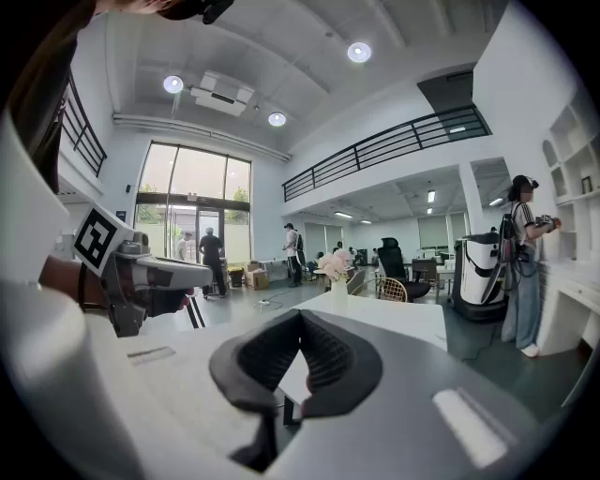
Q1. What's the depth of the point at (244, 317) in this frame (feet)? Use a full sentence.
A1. Along the camera's viewing axis, the point at (244, 317) is 7.2 feet out.

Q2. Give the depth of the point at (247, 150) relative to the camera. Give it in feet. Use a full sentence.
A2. In this image, the depth of the point at (247, 150) is roughly 15.2 feet.

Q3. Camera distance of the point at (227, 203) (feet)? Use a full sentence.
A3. The depth of the point at (227, 203) is 14.5 feet.

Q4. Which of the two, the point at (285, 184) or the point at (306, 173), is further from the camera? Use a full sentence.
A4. Between the point at (285, 184) and the point at (306, 173), the greater distance from the camera belongs to the point at (285, 184).

